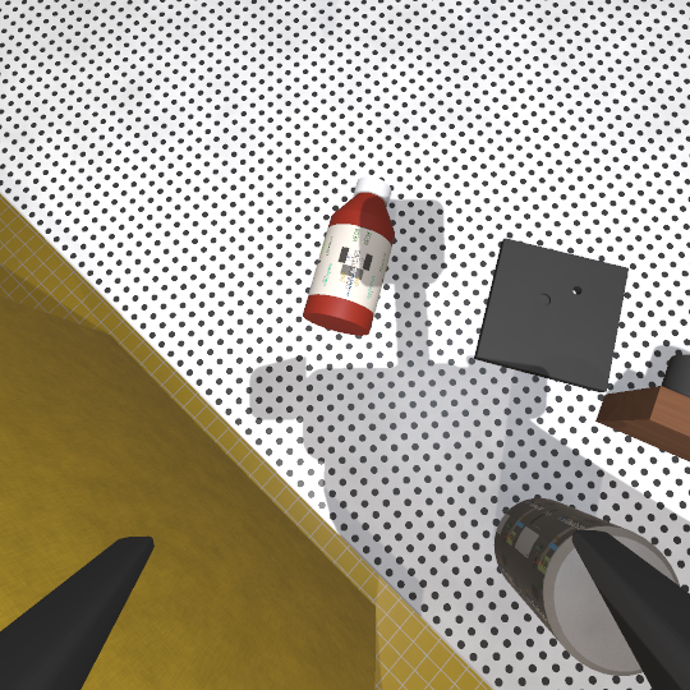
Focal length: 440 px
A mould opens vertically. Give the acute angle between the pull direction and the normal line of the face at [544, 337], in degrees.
0°

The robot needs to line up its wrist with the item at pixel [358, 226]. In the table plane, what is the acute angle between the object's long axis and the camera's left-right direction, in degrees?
75°

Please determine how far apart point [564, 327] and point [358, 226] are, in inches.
7 inches

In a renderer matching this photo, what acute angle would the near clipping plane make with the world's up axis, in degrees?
78°

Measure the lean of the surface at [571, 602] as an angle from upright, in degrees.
90°

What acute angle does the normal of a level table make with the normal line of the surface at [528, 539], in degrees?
90°

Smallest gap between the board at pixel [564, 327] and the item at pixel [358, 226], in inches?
4 inches

